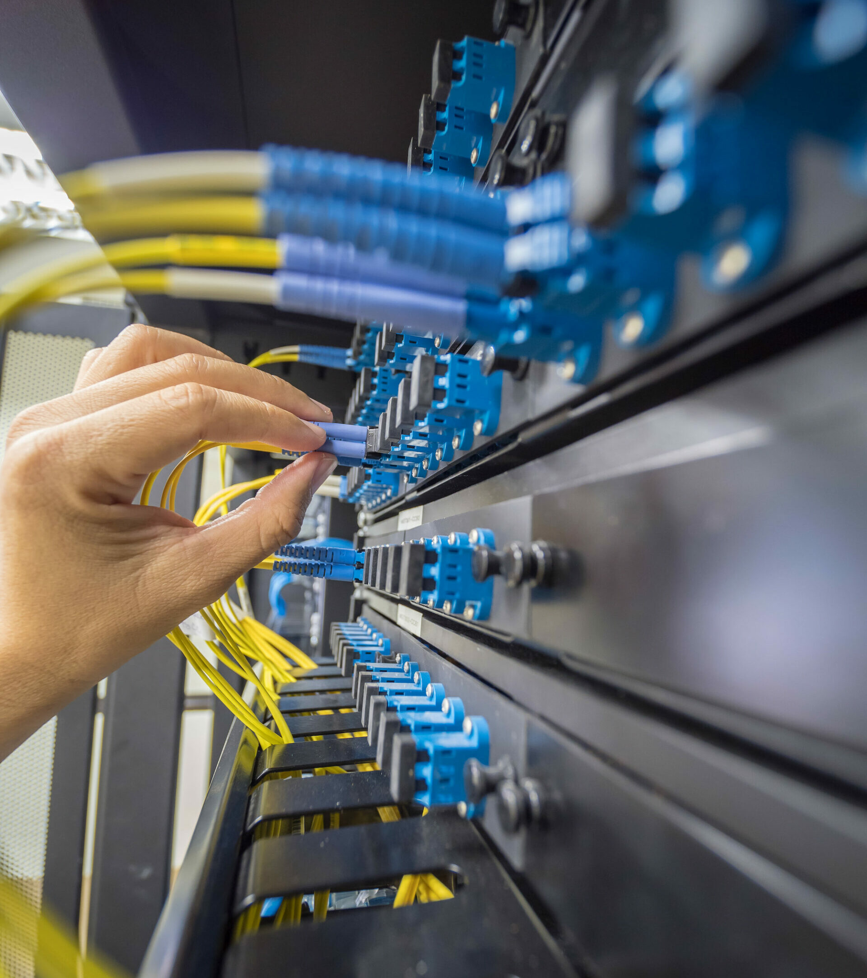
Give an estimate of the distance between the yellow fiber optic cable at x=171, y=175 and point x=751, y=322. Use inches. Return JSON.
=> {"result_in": 3.4}
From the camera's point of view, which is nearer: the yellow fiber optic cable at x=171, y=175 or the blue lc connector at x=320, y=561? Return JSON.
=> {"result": "yellow fiber optic cable"}
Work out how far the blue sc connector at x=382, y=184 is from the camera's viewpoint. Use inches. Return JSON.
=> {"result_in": 3.2}
